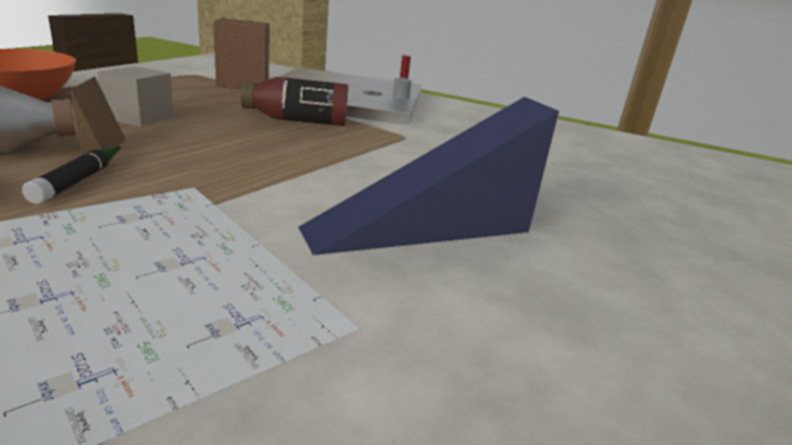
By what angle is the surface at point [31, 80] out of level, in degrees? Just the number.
64
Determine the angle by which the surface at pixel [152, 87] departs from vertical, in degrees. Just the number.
0
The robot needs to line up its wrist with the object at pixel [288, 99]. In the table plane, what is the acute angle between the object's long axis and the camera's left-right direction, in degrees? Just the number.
2
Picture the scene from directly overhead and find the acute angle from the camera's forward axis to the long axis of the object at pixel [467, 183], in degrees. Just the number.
64
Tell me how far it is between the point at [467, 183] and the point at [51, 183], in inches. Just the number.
11.2
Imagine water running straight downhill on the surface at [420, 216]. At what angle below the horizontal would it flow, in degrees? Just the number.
90
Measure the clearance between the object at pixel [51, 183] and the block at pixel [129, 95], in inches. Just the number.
3.4
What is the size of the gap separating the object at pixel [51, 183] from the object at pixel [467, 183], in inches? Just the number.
6.6
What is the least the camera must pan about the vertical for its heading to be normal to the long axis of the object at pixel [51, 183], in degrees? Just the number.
85
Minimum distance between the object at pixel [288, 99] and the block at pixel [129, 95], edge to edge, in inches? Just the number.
2.7
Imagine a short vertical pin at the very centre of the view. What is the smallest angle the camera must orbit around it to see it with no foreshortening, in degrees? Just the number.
26
